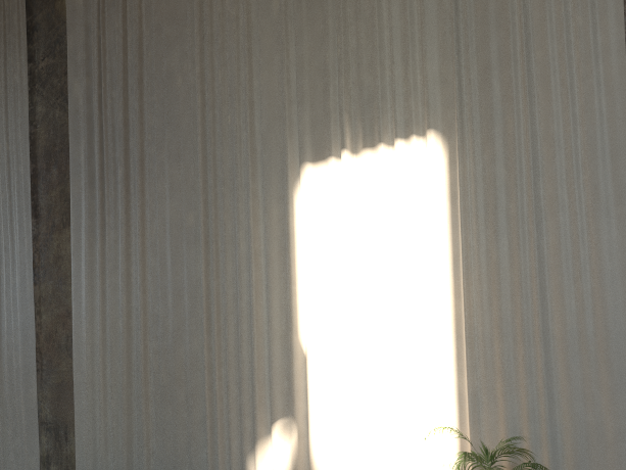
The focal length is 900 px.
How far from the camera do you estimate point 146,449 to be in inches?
447

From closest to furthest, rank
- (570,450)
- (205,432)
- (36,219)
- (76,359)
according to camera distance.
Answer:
(570,450), (205,432), (76,359), (36,219)

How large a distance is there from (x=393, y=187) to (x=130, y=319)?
13.8 feet

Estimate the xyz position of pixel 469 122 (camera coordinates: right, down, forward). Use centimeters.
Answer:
(153, -108, 936)

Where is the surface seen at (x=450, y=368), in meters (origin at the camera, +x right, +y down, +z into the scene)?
(1.38, 1.33, 9.03)

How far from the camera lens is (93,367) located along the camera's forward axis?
12.2 m

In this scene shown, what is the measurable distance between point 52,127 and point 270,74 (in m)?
4.33

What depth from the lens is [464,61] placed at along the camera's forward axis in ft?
31.2

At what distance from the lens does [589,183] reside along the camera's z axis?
27.9 ft

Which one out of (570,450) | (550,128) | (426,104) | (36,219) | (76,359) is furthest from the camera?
(36,219)

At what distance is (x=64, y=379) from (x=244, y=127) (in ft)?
15.3

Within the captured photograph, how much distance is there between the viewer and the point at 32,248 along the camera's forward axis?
13416mm

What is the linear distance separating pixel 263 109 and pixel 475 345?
3911 mm

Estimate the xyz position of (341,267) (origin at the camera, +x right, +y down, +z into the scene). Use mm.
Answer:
(313, 357, 10020)

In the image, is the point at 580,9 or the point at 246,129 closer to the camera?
the point at 580,9

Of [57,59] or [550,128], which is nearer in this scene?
[550,128]

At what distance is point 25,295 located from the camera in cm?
1337

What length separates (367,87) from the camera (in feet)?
33.3

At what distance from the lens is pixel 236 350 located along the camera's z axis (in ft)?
35.2

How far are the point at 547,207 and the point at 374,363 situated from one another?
2.34 metres

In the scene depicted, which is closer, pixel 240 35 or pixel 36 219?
pixel 240 35

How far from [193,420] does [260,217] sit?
8.65 feet

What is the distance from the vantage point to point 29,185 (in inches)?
537
